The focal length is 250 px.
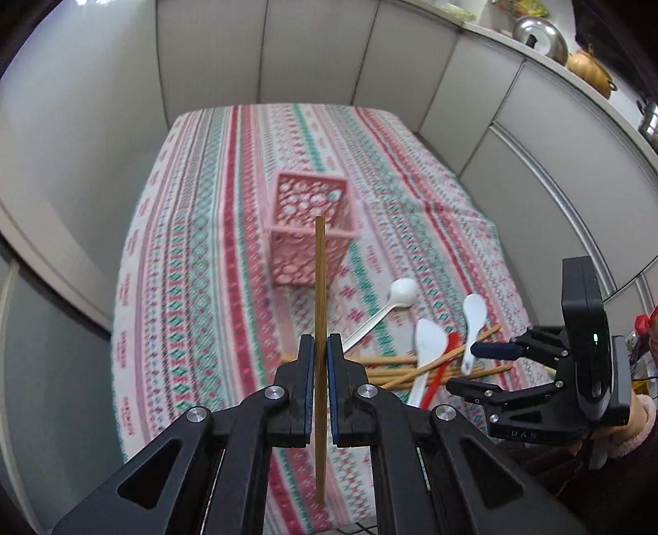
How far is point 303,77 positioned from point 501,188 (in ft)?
2.86

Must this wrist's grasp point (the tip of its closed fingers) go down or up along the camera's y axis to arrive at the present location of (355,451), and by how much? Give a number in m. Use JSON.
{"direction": "down", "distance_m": 0.133}

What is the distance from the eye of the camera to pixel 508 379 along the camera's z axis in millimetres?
264

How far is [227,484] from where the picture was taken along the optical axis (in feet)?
0.13

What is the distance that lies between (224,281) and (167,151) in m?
0.33

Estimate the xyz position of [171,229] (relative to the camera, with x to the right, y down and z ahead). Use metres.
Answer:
(-0.197, -0.064, 0.287)

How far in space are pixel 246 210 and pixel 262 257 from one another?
81 millimetres

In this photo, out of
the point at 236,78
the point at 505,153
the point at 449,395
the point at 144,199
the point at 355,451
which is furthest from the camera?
the point at 236,78

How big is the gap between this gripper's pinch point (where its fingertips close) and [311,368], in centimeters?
3.6

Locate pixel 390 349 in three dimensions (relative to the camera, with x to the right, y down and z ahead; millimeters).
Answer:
(76, 79, 264)

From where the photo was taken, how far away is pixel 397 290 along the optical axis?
288 millimetres

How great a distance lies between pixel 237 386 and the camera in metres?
0.22

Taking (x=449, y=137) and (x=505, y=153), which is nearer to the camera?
(x=505, y=153)

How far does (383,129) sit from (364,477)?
0.67 metres

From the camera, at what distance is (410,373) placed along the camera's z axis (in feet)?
0.81

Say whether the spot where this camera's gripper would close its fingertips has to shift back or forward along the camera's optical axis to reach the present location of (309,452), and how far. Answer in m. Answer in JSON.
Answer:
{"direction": "forward", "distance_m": 0.064}

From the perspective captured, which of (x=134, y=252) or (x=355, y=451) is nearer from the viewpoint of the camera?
(x=355, y=451)

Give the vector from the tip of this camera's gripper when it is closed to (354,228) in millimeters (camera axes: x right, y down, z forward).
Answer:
(27, -75, 73)

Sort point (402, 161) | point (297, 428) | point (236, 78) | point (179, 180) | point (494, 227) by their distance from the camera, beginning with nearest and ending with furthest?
1. point (297, 428)
2. point (179, 180)
3. point (494, 227)
4. point (402, 161)
5. point (236, 78)

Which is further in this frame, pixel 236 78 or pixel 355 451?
pixel 236 78

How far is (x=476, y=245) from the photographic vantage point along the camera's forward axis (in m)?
0.38

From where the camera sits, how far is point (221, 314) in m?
0.25

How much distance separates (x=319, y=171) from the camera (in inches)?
15.71

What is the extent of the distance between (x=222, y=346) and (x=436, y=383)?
0.23 metres

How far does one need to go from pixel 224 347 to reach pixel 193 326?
0.04 m

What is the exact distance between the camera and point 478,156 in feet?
2.57

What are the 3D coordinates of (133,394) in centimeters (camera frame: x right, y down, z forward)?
(-19.1, 11.8, 18.2)
